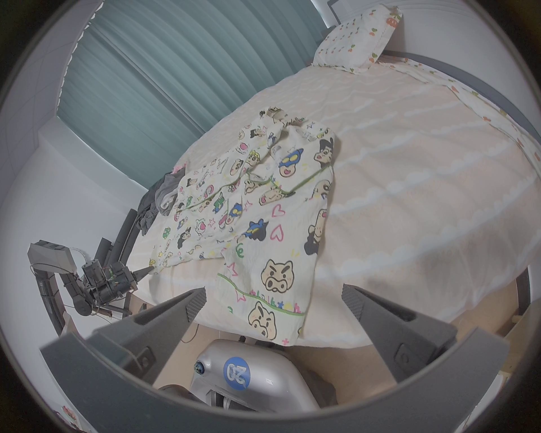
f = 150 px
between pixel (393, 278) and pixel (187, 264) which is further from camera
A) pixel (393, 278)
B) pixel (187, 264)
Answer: B) pixel (187, 264)
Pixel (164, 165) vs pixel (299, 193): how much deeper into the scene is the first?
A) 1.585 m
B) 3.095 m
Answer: A) 1.585 m
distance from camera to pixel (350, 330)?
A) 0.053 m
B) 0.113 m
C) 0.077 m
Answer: B) 0.113 m
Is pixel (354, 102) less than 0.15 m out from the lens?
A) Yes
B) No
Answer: B) No
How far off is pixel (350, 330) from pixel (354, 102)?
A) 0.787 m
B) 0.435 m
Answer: B) 0.435 m
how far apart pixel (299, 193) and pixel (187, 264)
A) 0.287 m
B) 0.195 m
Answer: A) 0.287 m
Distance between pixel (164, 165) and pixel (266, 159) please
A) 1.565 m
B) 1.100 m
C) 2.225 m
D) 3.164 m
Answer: C) 2.225 m
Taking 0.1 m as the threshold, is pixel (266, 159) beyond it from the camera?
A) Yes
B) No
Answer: A) Yes
